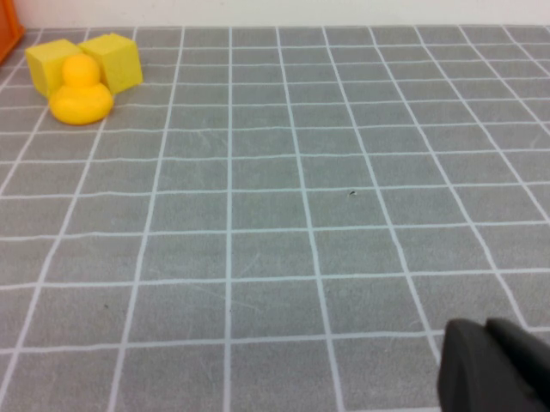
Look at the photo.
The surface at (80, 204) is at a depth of 33.7 cm.
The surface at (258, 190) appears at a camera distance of 35.4 cm.
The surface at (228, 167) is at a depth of 37.2 cm.
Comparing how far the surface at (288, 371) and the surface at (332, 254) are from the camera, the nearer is the surface at (288, 371).
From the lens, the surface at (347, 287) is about 29.0 cm away.
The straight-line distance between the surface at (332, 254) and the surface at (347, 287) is 2.7 cm.
